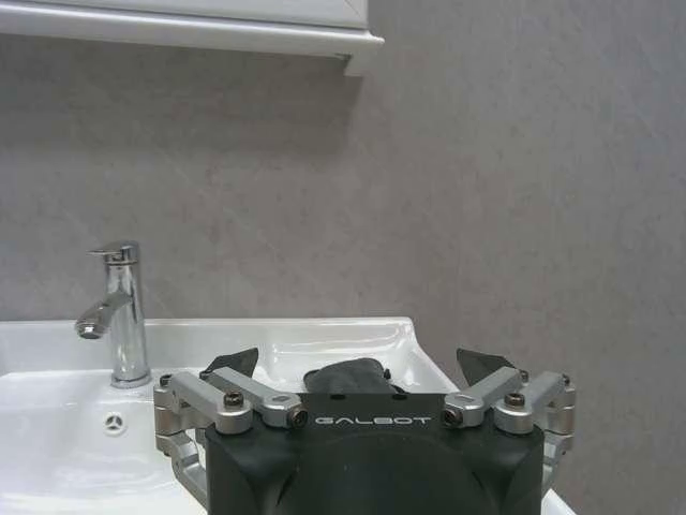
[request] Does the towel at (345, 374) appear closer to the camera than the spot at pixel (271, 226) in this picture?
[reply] yes
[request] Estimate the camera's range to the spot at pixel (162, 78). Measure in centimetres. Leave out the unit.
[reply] 58.2
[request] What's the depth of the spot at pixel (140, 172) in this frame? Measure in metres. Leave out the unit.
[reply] 0.595
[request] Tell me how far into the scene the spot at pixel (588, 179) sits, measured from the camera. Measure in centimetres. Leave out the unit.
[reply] 68.5
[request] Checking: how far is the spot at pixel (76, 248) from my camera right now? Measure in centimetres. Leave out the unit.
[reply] 59.8
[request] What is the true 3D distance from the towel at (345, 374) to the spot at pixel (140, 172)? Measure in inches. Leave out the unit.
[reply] 15.9
